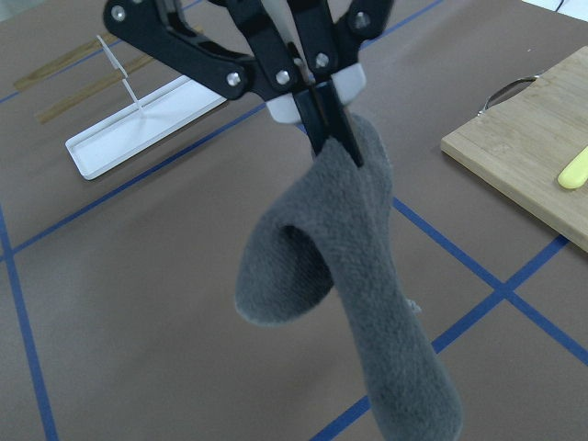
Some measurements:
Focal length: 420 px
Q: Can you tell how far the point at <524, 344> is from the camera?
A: 34.3 centimetres
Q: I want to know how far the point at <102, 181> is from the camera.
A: 57.9 centimetres
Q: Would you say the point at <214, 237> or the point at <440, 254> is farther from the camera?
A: the point at <214, 237>
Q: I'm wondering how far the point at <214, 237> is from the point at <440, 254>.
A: 24.1 centimetres
